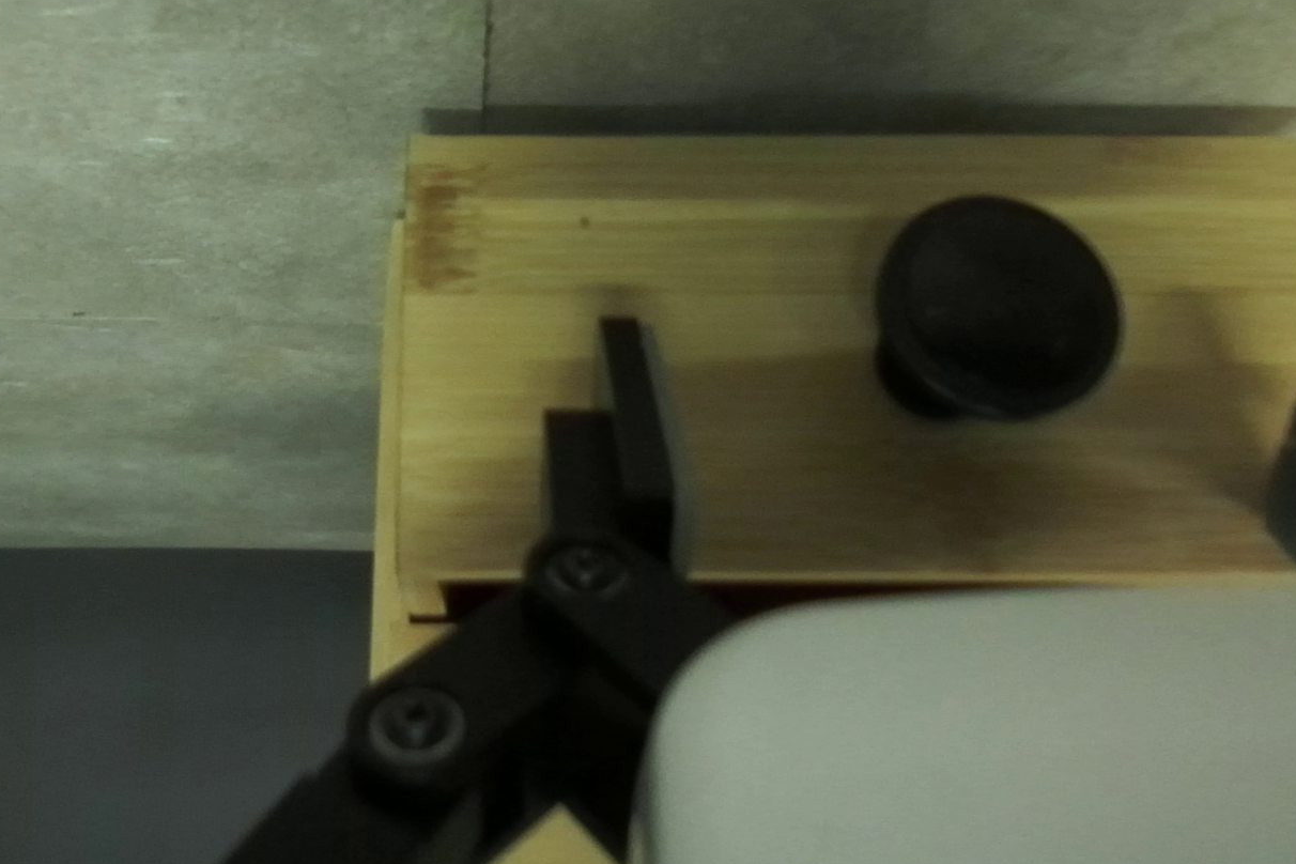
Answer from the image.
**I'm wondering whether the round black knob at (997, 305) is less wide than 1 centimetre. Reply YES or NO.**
NO

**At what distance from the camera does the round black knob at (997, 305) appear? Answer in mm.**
160 millimetres

